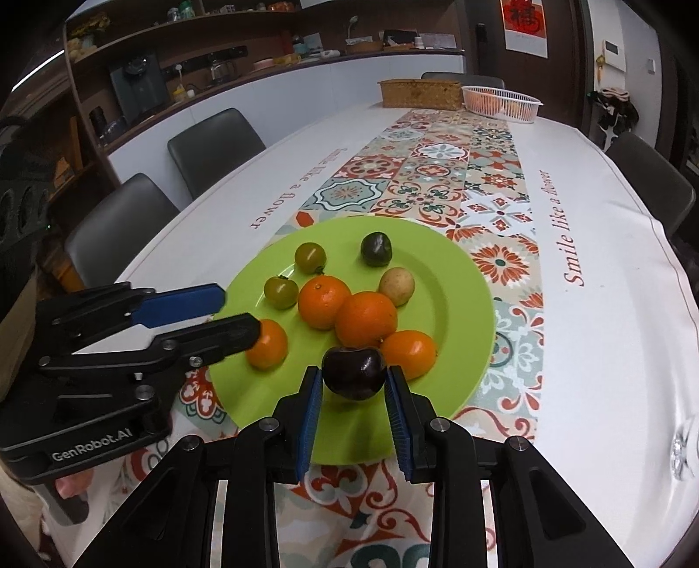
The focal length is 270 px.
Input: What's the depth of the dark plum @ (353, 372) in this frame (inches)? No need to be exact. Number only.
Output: 4
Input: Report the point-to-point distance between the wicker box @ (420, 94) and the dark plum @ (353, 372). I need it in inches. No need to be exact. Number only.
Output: 34
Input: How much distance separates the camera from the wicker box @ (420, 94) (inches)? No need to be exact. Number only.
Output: 25
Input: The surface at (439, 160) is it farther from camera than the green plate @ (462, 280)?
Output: Yes
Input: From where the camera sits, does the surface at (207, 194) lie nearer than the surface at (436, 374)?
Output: No
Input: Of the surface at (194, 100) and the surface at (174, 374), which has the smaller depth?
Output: surface at (174, 374)
